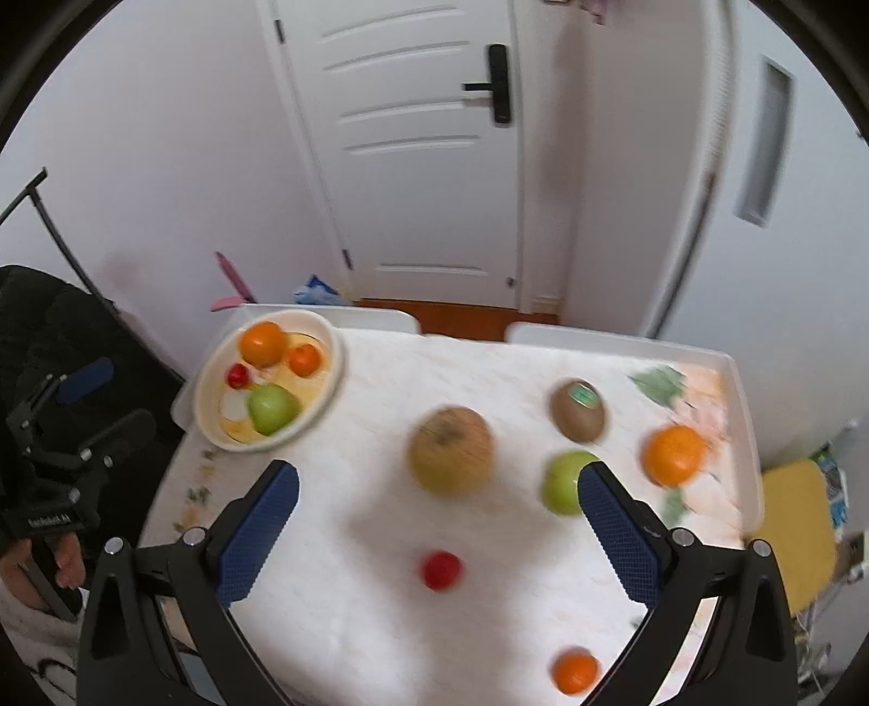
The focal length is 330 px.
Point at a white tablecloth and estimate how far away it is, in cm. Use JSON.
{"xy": [353, 597], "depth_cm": 21.7}
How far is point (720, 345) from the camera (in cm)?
35.3
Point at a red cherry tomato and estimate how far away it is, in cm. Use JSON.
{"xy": [441, 569], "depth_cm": 20.8}
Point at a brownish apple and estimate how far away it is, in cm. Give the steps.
Pixel: (450, 458)
Edge pixels: (412, 473), (491, 433)
Apparent size = sqrt((491 - 412)^2 + (473 - 433)^2) = 89 px
True size: about 6.6 cm
Distance from the camera = focal length * true size / apparent size = 330 * 6.6 / 89 = 24.5 cm
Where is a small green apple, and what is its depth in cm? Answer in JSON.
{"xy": [565, 480], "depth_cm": 22.0}
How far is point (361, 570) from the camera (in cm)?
23.2
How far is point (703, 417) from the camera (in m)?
0.268
